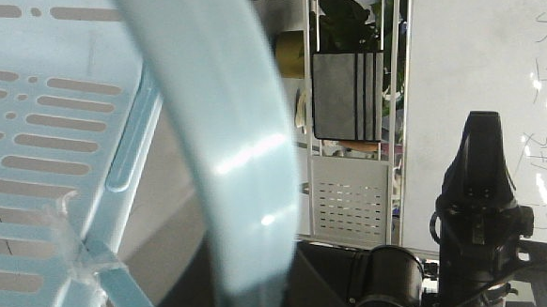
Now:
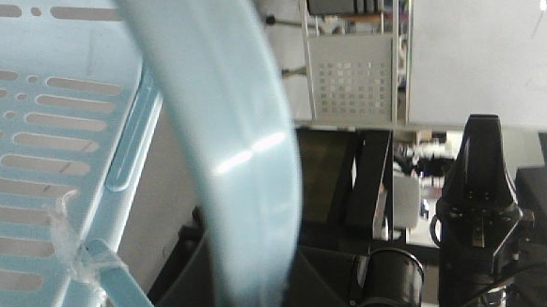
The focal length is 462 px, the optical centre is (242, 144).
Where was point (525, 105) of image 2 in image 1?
hidden
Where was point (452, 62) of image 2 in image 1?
hidden
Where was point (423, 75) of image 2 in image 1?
[416, 202]
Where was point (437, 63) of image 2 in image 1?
[429, 192]
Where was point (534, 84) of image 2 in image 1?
hidden
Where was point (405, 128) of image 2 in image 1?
hidden
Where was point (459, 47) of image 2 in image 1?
hidden
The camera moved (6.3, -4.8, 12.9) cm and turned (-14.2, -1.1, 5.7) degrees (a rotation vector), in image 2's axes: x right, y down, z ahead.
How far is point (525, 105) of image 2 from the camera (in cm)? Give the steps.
In image 1: hidden, so can't triangulate
Estimated depth ≈ 189.9 cm
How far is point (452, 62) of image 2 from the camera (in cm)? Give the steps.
In image 1: hidden, so can't triangulate
Estimated depth ≈ 184.7 cm
